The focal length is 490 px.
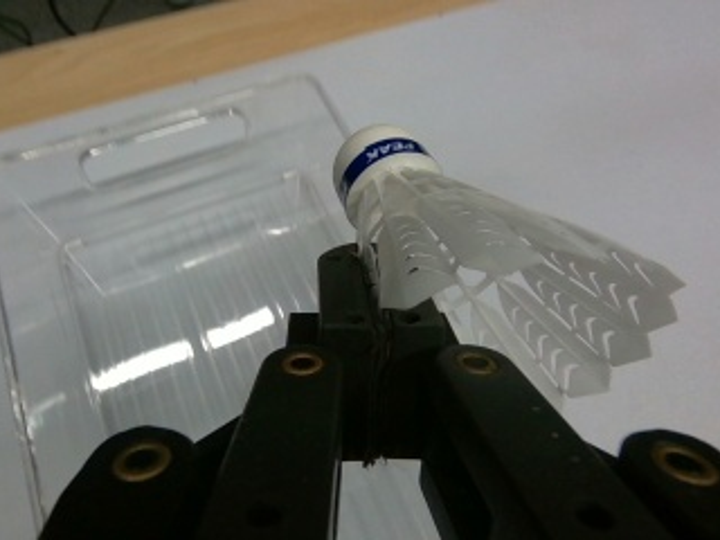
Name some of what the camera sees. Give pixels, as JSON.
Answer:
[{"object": "clear tray", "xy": [16, 293]}, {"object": "white shuttlecock", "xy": [466, 255]}]

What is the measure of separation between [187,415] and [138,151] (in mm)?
166

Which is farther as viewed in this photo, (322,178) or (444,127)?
(444,127)

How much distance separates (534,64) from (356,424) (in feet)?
1.195

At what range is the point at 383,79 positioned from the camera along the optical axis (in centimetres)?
34.8

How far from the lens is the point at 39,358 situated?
0.235 m

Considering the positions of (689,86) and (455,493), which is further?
(689,86)

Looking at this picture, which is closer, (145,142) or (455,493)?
(455,493)

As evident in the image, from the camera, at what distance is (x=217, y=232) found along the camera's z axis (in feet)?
0.913

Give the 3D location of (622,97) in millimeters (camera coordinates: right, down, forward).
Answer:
(187, -124, 368)

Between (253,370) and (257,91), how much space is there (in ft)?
0.626

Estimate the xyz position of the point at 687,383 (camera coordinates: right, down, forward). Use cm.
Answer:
(17.6, 6.1, 27.9)

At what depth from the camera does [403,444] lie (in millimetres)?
84

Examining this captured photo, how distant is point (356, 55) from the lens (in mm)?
356

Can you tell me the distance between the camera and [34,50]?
35.6cm

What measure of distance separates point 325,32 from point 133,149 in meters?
0.184

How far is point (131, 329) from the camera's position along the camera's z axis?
24.8 cm

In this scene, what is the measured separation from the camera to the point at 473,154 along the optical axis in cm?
32.9
